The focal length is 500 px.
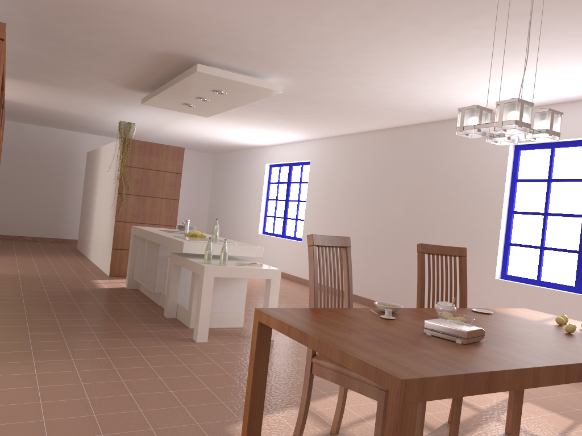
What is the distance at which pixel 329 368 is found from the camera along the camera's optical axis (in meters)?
2.32

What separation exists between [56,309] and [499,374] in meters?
4.45

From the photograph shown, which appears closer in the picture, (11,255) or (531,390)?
(531,390)

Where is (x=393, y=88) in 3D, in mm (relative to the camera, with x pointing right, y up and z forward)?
(1013, 1277, 4978)

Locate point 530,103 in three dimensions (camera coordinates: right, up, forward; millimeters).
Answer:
(968, 463, 2036)

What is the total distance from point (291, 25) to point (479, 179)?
305 centimetres

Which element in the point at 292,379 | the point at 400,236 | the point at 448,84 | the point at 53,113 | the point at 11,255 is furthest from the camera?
the point at 53,113

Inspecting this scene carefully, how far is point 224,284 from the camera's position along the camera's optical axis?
483 centimetres

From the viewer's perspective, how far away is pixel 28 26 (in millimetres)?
4256

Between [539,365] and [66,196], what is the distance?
11212 mm

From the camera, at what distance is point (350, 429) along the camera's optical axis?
2.78 m

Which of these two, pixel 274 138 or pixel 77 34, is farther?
pixel 274 138

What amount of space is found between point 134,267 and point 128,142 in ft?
6.46

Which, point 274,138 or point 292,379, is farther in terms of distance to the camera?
point 274,138

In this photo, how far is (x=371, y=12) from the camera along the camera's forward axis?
324 cm

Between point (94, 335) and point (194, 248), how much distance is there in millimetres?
1125

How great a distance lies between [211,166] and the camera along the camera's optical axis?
1283 cm

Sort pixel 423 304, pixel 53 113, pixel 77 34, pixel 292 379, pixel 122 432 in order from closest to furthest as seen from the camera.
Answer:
pixel 122 432 → pixel 423 304 → pixel 292 379 → pixel 77 34 → pixel 53 113

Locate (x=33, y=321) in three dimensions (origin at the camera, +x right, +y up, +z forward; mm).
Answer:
(-2220, -890, 4351)

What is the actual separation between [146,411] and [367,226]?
4.98 m

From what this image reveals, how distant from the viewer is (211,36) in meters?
4.02

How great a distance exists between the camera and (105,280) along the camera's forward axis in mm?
6871

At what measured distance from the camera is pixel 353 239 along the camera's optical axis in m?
7.49
